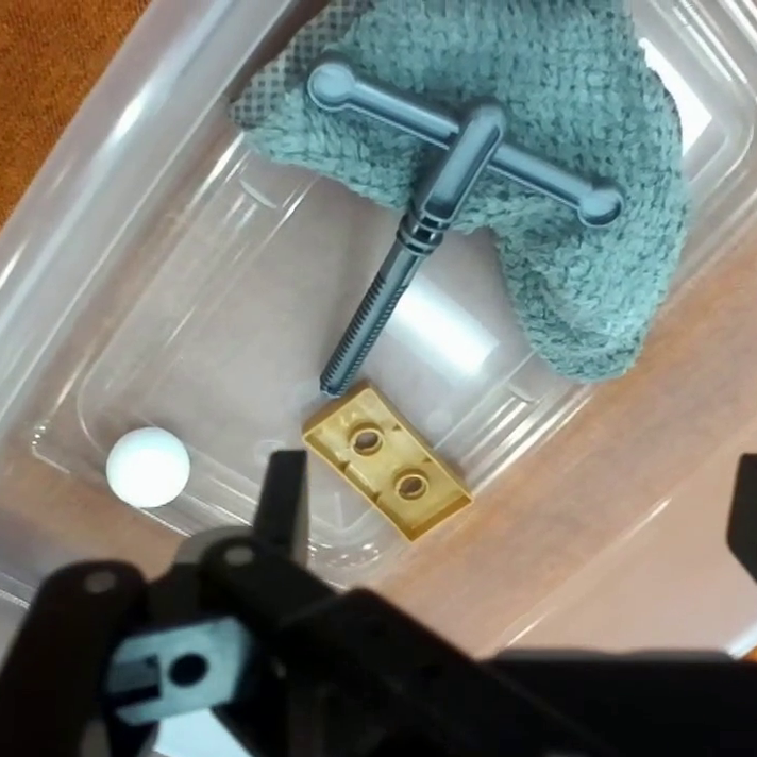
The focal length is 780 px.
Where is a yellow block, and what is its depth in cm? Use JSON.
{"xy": [387, 464], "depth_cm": 36.9}
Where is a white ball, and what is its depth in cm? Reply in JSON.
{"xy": [148, 469], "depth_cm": 36.0}
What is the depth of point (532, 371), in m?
0.37
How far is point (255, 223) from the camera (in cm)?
32.9
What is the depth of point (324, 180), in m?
0.32
